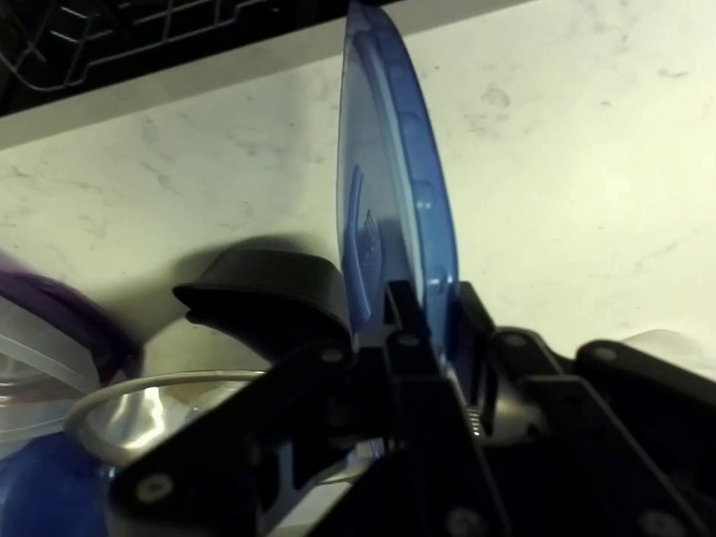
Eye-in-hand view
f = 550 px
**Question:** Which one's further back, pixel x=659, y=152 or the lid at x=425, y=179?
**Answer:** pixel x=659, y=152

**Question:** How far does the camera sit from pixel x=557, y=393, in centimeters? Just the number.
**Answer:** 10.2

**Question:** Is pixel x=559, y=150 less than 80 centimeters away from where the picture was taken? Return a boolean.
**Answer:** True

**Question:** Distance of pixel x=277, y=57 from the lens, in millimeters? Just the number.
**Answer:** 322

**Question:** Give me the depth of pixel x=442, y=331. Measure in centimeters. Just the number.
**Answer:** 15.3

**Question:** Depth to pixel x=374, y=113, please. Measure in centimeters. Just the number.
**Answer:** 17.5

